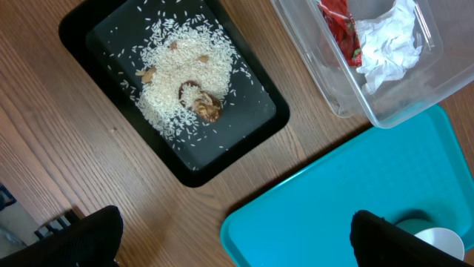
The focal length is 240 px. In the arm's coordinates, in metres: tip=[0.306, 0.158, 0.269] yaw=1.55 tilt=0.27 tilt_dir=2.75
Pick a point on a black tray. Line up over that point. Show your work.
Black tray: at (102, 28)
Spot straight below the gripper: (219, 119)
Error right in the image ~ -0.156 m
Error up in the image ~ 0.126 m
Image right, in the arm's axes = (cos(yaw), sin(yaw)) = (cos(1.55), sin(1.55)) = (0.021, 1.000)
Image up, in the arm's axes = (-sin(yaw), cos(yaw)) = (-1.000, 0.021)
Move = error right * image right + error up * image up = -0.156 * (0.021, 1.000) + 0.126 * (-1.000, 0.021) = (-0.129, -0.153) m
Goal = tip + move = (0.306, 0.158) + (-0.129, -0.153) = (0.177, 0.005) m
Distance to move = sqrt((-0.129)**2 + (-0.153)**2) = 0.200 m
Lined up before moving (within 0.02 m)? 0.200 >= 0.02, so no
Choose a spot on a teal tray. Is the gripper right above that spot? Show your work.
Teal tray: at (395, 173)
Spot straight below the gripper: (219, 119)
Error right in the image ~ 0.298 m
Error up in the image ~ -0.094 m
Image right, in the arm's axes = (cos(yaw), sin(yaw)) = (cos(1.55), sin(1.55)) = (0.021, 1.000)
Image up, in the arm's axes = (-sin(yaw), cos(yaw)) = (-1.000, 0.021)
Move = error right * image right + error up * image up = 0.298 * (0.021, 1.000) + (-0.094) * (-1.000, 0.021) = (0.100, 0.296) m
Goal = tip + move = (0.306, 0.158) + (0.100, 0.296) = (0.406, 0.454) m
Distance to move = sqrt(0.100**2 + 0.296**2) = 0.312 m
Lined up (within 0.02 m)? 0.312 >= 0.02, so no
